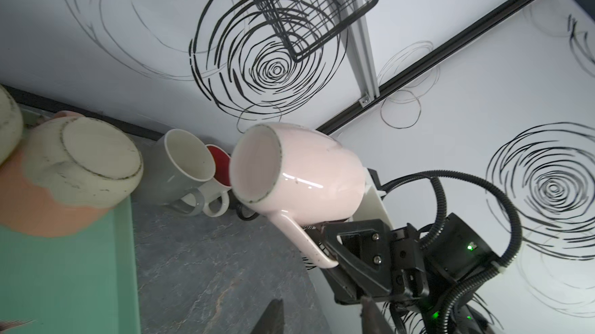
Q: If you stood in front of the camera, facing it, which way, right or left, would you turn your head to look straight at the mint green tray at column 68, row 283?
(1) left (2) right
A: (2) right
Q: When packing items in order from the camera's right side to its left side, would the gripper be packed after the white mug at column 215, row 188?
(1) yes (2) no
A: (2) no
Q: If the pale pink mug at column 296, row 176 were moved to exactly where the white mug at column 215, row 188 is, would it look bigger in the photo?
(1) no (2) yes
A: (1) no
